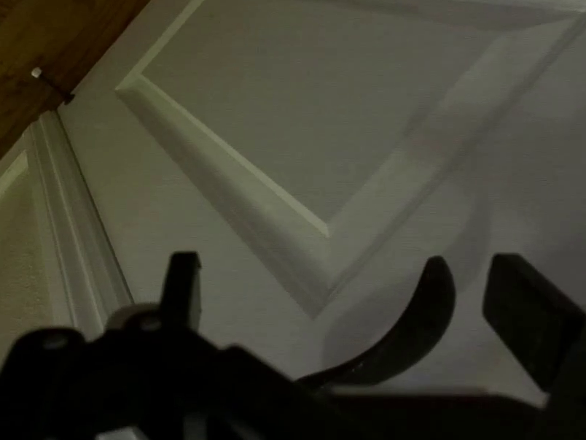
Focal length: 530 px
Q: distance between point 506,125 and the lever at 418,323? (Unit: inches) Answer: Approx. 6.7 inches
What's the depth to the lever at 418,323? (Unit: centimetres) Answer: Approx. 21.4 centimetres
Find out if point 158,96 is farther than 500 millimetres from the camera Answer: Yes
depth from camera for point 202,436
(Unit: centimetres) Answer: Approx. 9.6 centimetres
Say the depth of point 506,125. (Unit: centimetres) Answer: Approx. 33.2 centimetres
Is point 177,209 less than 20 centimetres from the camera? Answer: No
